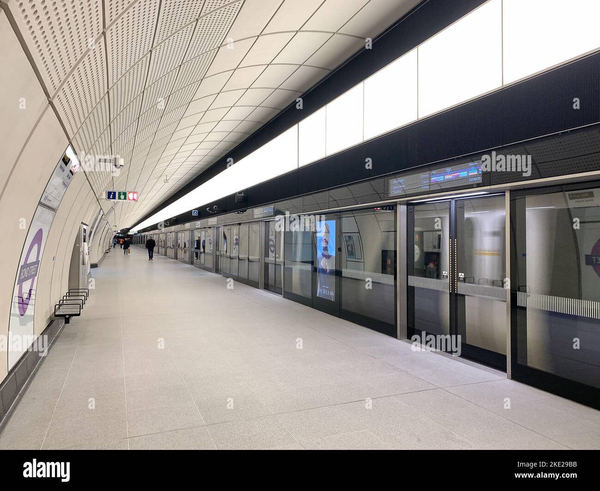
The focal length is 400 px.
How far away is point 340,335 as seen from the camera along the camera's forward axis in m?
6.86

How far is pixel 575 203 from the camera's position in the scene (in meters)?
4.06

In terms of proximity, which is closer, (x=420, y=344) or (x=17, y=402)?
(x=17, y=402)

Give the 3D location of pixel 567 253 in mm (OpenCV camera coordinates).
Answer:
(2850, 81, 4219)

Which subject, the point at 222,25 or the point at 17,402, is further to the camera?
the point at 222,25

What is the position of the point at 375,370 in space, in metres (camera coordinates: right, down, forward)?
(0.95, 1.58, 5.00)

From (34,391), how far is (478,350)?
5.31m

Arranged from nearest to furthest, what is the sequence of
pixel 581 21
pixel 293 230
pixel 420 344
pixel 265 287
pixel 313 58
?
pixel 581 21
pixel 420 344
pixel 313 58
pixel 293 230
pixel 265 287

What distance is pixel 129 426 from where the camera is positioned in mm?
3402

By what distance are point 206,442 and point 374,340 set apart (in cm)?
389

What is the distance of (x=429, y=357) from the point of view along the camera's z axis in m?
5.59

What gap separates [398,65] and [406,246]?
2.88m

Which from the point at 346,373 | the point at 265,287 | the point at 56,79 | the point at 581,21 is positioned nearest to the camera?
the point at 56,79

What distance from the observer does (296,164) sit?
991 centimetres

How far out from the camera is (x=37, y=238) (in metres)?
4.83

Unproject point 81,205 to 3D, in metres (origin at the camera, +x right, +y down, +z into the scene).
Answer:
(-4.03, -0.74, 7.28)

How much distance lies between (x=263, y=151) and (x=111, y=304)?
5973 mm

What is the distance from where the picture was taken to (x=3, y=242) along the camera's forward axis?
11.2 ft

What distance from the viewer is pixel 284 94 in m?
9.53

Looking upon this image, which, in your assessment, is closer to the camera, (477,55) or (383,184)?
(477,55)

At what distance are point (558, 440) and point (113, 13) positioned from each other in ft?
15.5

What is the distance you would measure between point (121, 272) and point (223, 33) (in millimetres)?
15627

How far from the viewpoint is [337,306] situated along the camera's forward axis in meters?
8.48
